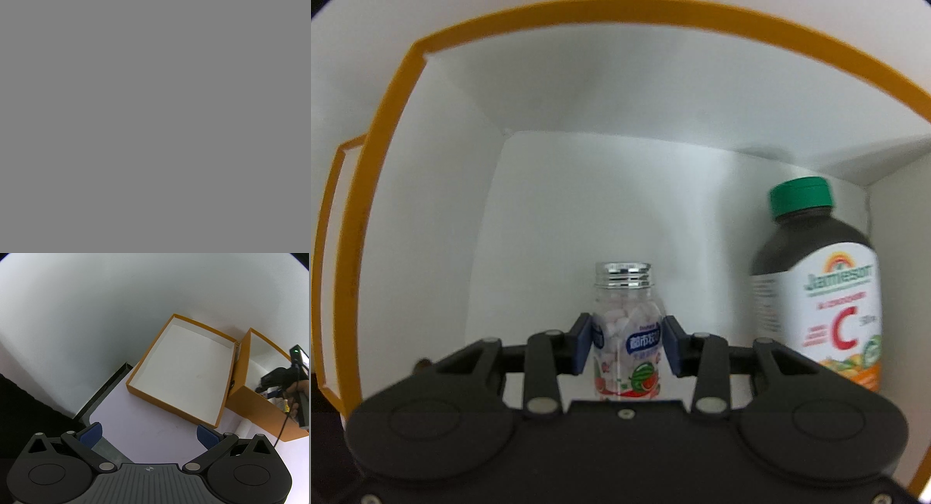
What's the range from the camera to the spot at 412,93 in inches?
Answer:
~4in
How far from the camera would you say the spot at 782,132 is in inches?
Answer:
~5in
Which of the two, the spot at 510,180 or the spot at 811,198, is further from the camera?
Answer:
The spot at 510,180
